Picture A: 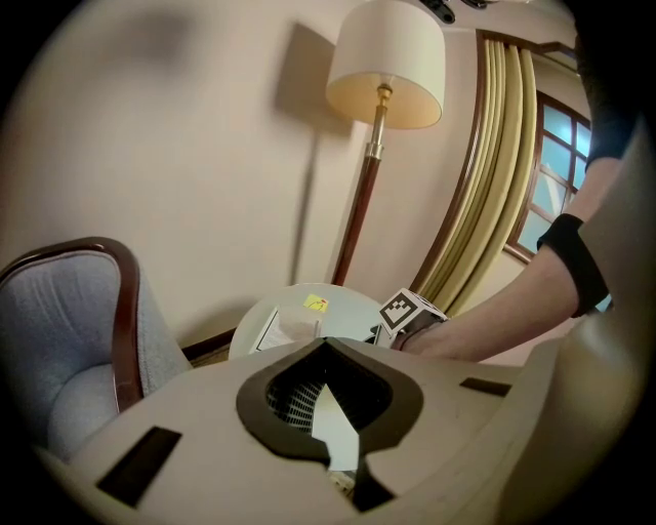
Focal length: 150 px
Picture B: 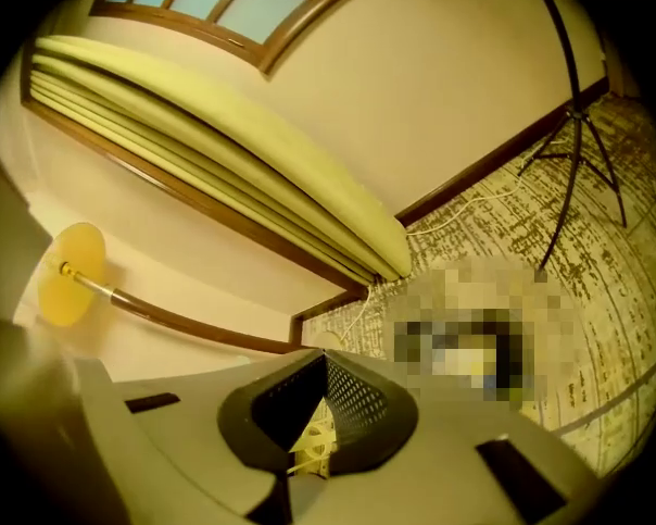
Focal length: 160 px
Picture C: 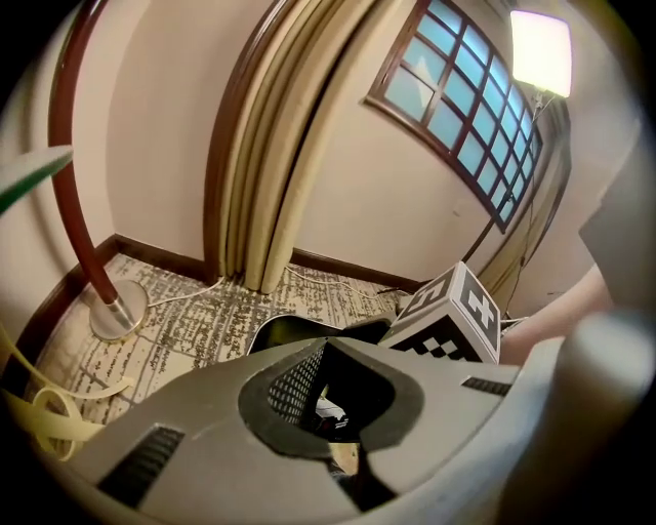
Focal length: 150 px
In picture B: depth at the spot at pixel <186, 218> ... 48.1 centimeters
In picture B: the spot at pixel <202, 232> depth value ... 54.3 centimeters
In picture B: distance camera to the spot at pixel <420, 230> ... 77.1 centimeters
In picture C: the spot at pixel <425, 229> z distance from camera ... 90.2 centimeters
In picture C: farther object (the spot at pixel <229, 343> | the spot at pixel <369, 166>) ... The spot at pixel <369, 166>
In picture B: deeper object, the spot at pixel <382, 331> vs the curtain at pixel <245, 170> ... The spot at pixel <382, 331>
